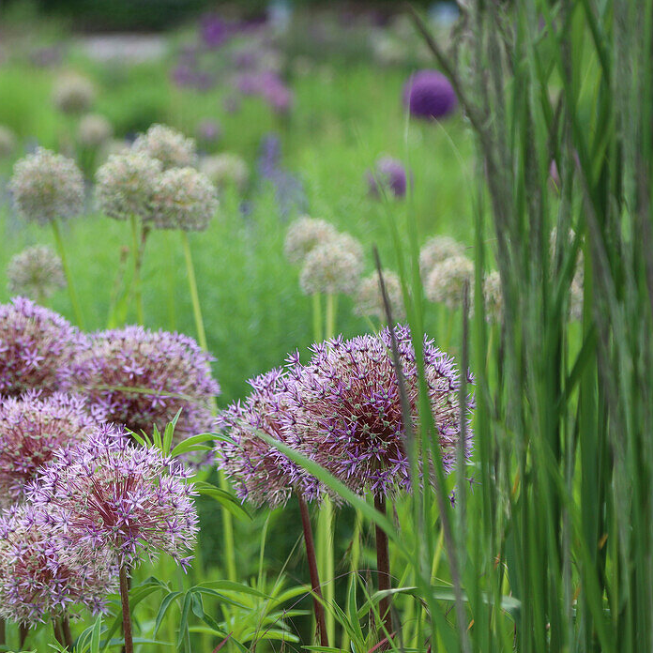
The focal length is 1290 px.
**Question:** Is distance camera to the green stem at (194,293) smaller than 310 centimeters?
A: No
B: Yes
**Answer:** B

**Question:** What depth would a depth sensor at the camera report for the allium flower globe at (374,410)?
A: 61.5 centimeters
B: 90.3 centimeters
C: 195.0 centimeters
D: 132.7 centimeters
**Answer:** B

**Question:** Report the depth value at the flower stem at (384,576).
A: 90.3 centimeters
B: 174.8 centimeters
**Answer:** A

**Question:** Could you tell me how far apart the flower stem at (384,576) and the green stem at (194,293) really are?
A: 12.0 centimeters
B: 94.5 centimeters
C: 47.5 centimeters
D: 23.9 centimeters
**Answer:** C

**Question:** the depth at the surface at (635,521)?
A: 49.4 centimeters
B: 31.9 centimeters
C: 20.6 centimeters
D: 76.5 centimeters
**Answer:** D

**Question:** the depth at the surface at (188,379)?
A: 24.8 centimeters
B: 107.2 centimeters
C: 11.9 centimeters
D: 51.5 centimeters
**Answer:** B

**Question:** Depth reading at the surface at (536,529)?
A: 37.8 centimeters
B: 81.1 centimeters
**Answer:** B

**Question:** is the surface at (76,427) further away than 200 centimeters from cam
A: No
B: Yes
**Answer:** A

